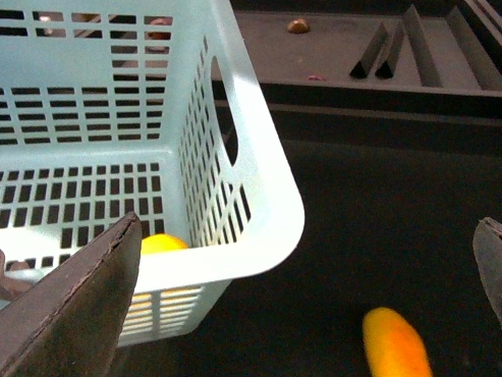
* **jaw tips to the elongated yellow-orange mango @ (x=396, y=348) forward along the gripper's axis (inches):** 6.3
* **horizontal and vertical fingertip correction for the elongated yellow-orange mango @ (x=396, y=348) (inches; use signs: + is right and down):** (4.3, 11.8)
